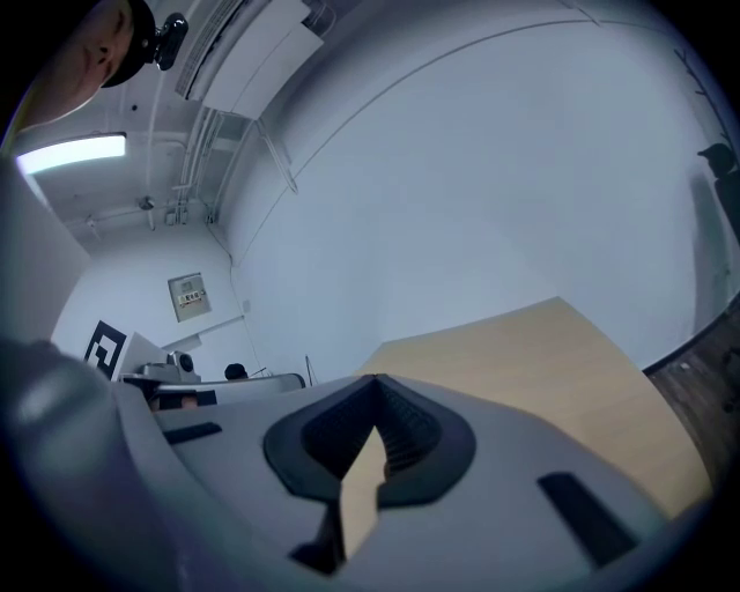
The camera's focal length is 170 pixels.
1. Could you figure out which of the surface at 448,184 and the surface at 244,244 is farther away?
The surface at 244,244 lies farther out.
2. If you measured from the camera, would the surface at 434,275 or the surface at 313,205 be closer?
The closer one is the surface at 434,275.
3. Let me know the depth of the surface at 427,222. I need it in cm.
Looks like 78.1 cm.
4. Tell me the distance from the camera to the surface at 323,228. I need it in cm.
Around 111.1 cm.
5. Can you estimate how far the surface at 434,275 is from the surface at 313,205? I need it in cm.
I'd say 92.5 cm.
